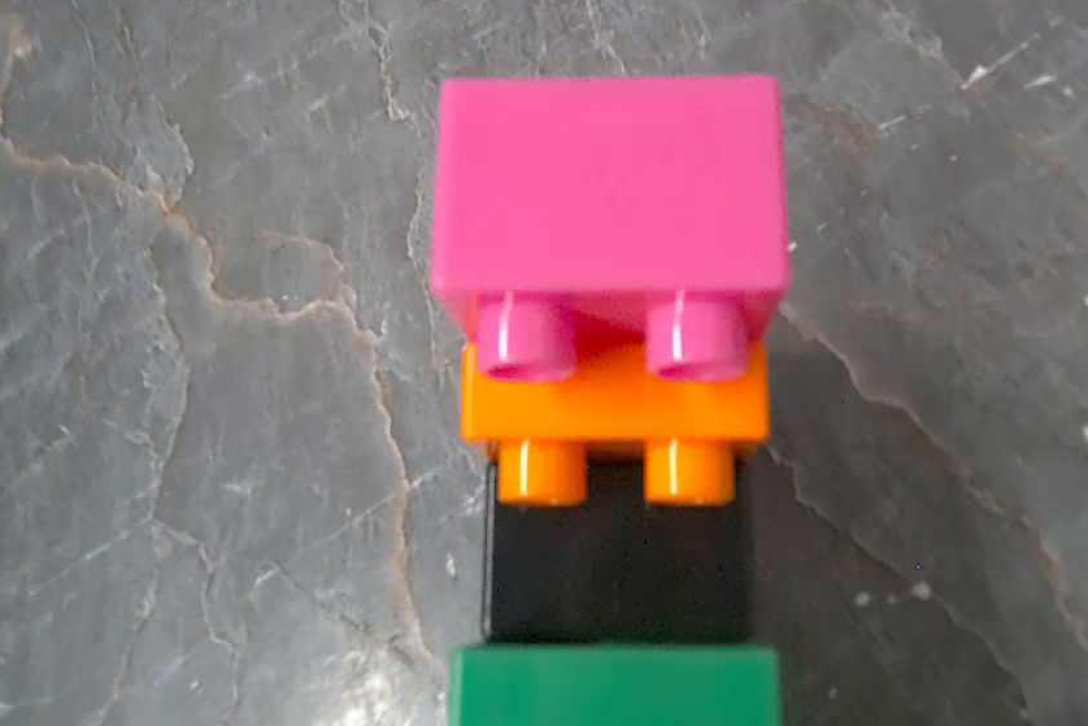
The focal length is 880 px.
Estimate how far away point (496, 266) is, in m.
0.079
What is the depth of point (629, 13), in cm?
21.6
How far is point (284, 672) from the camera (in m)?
0.167
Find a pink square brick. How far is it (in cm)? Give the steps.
Pixel: (609, 199)
Opposite edges: (432, 232), (785, 227)
Apparent size = sqrt((785 - 432)^2 + (232 - 227)^2) = 353 px
Real size: about 3.2 cm
Depth = focal length * real size / apparent size = 880 * 3.2 / 353 = 8.0 cm
